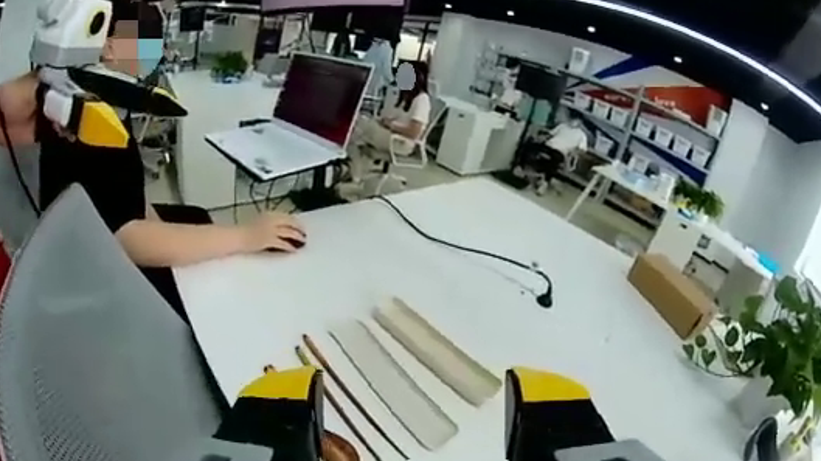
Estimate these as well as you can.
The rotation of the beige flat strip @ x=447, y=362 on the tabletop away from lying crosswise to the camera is 44°.
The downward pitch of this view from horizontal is 28°.
